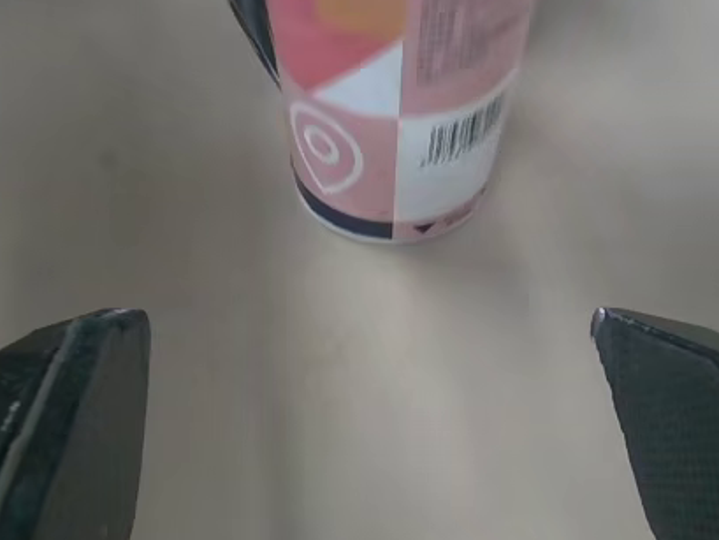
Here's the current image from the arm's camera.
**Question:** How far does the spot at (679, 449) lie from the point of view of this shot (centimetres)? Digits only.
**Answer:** 8.3

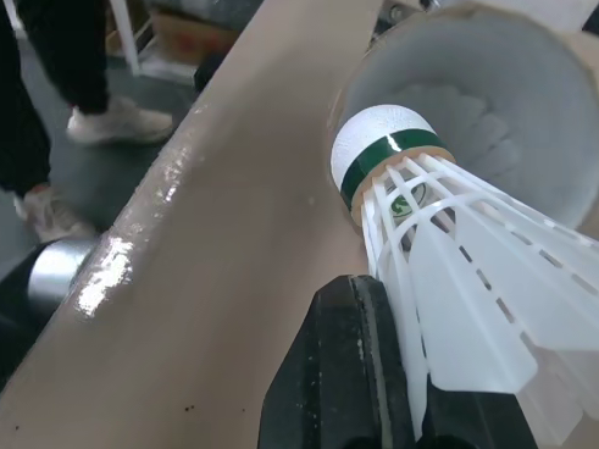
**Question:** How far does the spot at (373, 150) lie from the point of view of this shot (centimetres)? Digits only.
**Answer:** 11.0

